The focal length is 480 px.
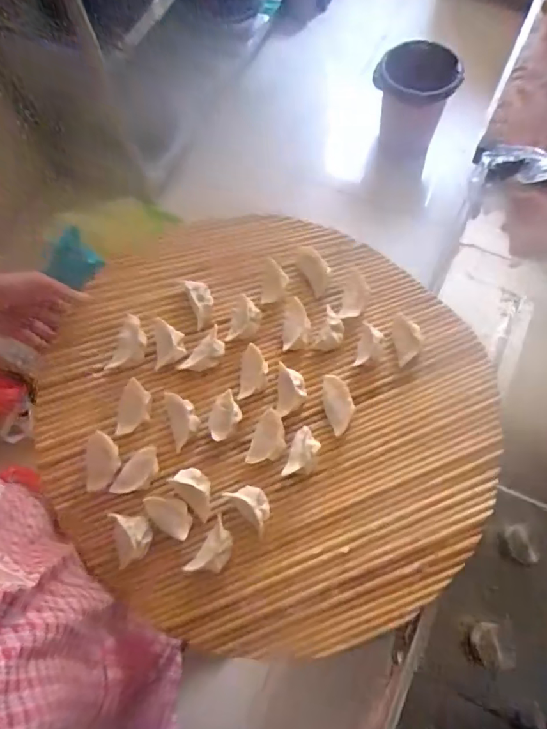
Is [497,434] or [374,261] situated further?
[374,261]

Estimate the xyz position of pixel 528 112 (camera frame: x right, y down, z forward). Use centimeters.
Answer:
(39.4, -38.9, 74.6)

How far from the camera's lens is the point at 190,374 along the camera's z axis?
0.567 meters

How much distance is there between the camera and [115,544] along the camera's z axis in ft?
1.674

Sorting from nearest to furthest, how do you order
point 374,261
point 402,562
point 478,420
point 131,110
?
point 402,562
point 478,420
point 374,261
point 131,110

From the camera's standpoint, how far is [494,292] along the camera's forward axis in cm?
65.6

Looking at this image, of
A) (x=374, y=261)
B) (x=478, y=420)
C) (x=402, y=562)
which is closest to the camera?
(x=402, y=562)

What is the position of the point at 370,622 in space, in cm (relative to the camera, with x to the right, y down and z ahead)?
(9.8, 26.1, 48.8)

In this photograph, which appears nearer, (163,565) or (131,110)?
(163,565)

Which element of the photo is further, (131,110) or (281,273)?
(131,110)

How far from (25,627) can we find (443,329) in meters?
0.530

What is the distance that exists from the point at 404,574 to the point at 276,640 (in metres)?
0.146

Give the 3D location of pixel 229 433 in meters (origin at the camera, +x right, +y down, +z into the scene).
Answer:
(-0.049, 0.076, 0.531)

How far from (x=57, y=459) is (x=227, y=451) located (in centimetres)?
18.2

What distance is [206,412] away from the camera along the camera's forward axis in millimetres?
540

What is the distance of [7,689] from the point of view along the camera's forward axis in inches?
10.41

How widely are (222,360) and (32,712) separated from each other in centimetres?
36.6

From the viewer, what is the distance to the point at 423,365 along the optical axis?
0.590 metres

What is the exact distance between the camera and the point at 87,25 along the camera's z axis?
119.9 centimetres

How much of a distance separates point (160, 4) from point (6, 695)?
171.3cm

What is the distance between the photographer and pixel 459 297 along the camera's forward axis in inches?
25.84

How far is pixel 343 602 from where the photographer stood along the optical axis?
49.4cm

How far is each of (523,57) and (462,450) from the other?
67.2 centimetres
